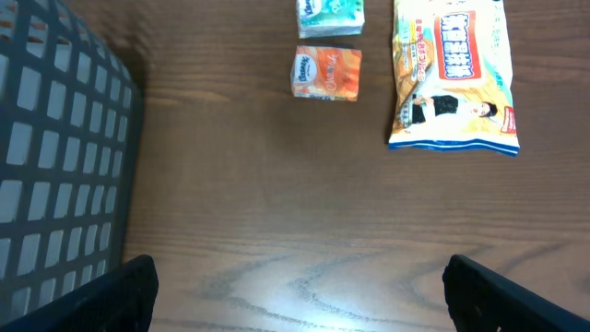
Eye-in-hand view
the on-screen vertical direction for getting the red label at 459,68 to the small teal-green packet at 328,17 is up
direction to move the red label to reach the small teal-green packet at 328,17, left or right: left
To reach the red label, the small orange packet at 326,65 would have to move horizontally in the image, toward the right.
